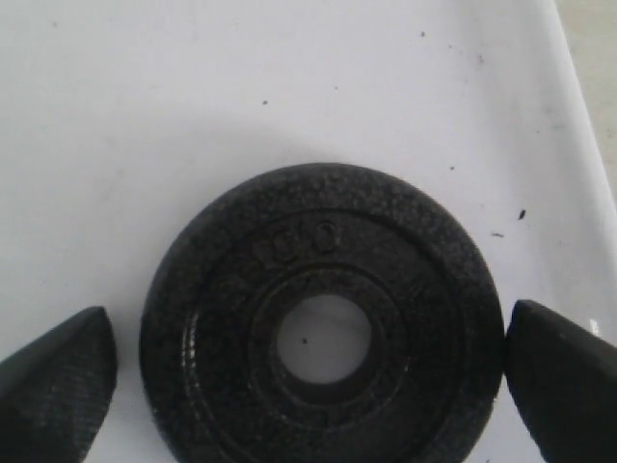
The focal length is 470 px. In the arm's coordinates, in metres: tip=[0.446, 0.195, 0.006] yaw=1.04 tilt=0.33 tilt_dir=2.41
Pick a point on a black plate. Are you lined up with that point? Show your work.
Black plate: at (318, 235)
Where the gripper would land: (311, 335)
Gap right in the picture ≈ 0.000 m
Gap up in the picture ≈ 0.028 m
Picture right, in the arm's axes = (cos(yaw), sin(yaw)) = (cos(1.04), sin(1.04)) = (0.506, 0.862)
Picture up, in the arm's axes = (-sin(yaw), cos(yaw)) = (-0.862, 0.506)
Move = gap right × picture right + gap up × picture up = 0.000 × (0.506, 0.862) + 0.028 × (-0.862, 0.506) = (-0.024, 0.014) m
Goal = tip + move = (0.446, 0.195) + (-0.024, 0.014) = (0.422, 0.209) m
Distance to move = √((-0.024)² + 0.014²) = 0.028 m
Lined up (within 0.02 m)? 0.028 ≥ 0.02, so no
